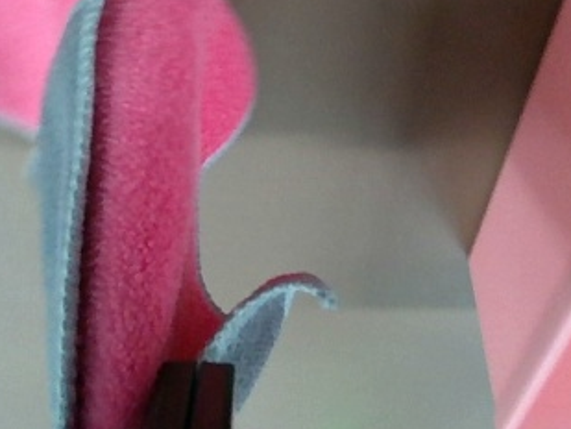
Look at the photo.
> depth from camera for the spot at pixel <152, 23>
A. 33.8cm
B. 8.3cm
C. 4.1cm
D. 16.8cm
D
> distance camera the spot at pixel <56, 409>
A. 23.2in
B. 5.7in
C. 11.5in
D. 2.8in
B
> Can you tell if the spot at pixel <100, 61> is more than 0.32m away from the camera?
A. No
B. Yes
A
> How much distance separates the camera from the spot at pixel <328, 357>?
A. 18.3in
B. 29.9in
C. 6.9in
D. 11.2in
A
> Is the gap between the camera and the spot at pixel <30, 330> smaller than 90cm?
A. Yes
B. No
A
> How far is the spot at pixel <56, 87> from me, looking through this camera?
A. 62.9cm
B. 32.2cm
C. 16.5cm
C
